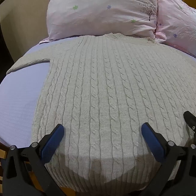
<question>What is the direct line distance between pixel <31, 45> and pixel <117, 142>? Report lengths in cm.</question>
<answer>82.6</answer>
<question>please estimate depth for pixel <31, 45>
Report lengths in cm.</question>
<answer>50.4</answer>
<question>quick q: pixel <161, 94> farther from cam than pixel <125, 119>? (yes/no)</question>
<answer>yes</answer>
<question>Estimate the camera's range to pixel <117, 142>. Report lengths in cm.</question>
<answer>9.9</answer>
